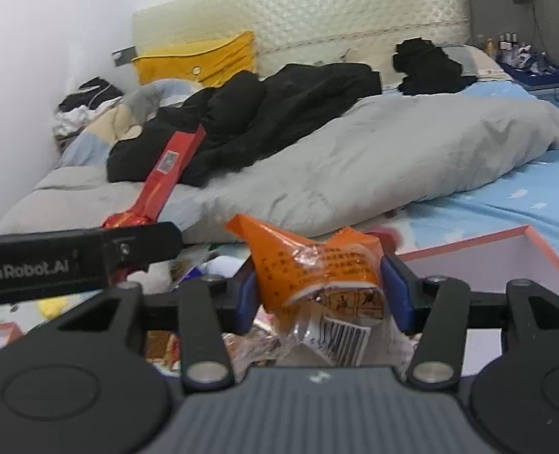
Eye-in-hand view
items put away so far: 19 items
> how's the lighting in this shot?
bright and fairly even
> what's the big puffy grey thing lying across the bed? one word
duvet
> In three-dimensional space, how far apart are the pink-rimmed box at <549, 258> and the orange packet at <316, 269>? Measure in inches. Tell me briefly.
About 16.5 inches.
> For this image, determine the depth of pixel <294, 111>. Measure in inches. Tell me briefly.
The camera is 35.9 inches from pixel <294, 111>.
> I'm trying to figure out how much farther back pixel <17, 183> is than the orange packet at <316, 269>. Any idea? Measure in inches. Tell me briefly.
Pixel <17, 183> is 54.1 inches farther back.
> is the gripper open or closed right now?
it's partly closed, with a crinkly packet held between its fingers.
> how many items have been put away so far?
19 items have been put away so far.
